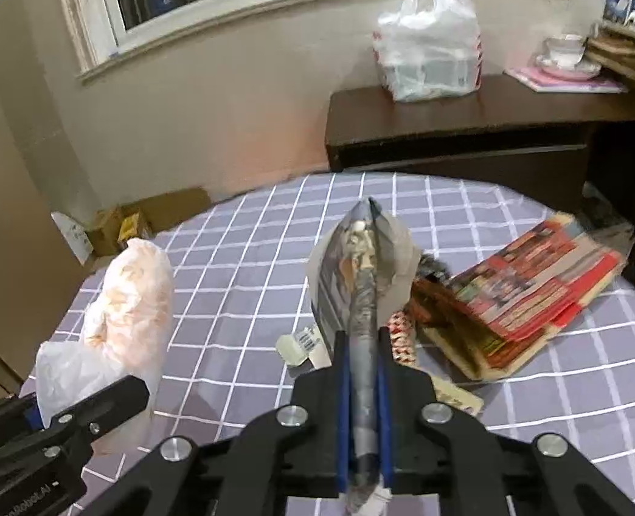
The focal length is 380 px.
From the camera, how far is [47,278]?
2.842ft

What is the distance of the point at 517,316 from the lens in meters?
0.234

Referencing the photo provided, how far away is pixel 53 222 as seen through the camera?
916mm

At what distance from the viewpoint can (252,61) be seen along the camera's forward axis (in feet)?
3.265

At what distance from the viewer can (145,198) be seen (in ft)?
4.362

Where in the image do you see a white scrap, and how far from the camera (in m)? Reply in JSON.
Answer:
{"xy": [299, 346], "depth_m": 0.273}

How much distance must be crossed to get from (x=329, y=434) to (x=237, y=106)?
116.4 cm

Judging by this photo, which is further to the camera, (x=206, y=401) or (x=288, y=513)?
(x=206, y=401)

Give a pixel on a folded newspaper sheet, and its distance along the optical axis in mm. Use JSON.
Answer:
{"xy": [526, 282], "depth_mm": 253}

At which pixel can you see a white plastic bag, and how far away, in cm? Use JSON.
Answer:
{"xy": [430, 48], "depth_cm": 75.0}

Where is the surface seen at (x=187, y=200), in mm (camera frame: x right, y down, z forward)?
(-484, -208, 1313)

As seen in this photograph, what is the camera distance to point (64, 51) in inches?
36.91

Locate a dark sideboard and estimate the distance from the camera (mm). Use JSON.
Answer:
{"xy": [475, 127], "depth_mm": 669}

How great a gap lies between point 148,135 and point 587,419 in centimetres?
134.9

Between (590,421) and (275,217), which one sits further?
(275,217)

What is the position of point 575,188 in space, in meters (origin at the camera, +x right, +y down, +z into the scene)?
(0.587, -0.158, 0.700)

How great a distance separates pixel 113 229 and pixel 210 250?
1.060m

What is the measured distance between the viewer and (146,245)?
19.8 cm

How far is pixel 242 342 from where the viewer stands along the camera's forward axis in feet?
0.979

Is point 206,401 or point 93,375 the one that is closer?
point 93,375

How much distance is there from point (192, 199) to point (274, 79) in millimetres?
534
